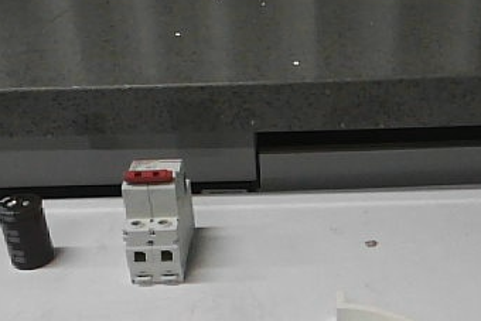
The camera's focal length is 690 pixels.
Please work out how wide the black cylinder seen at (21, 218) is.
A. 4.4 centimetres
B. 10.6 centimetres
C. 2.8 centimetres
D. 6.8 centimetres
C.

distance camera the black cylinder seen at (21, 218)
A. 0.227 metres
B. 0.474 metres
B.

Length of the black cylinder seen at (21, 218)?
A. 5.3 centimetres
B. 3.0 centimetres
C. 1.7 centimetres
A.

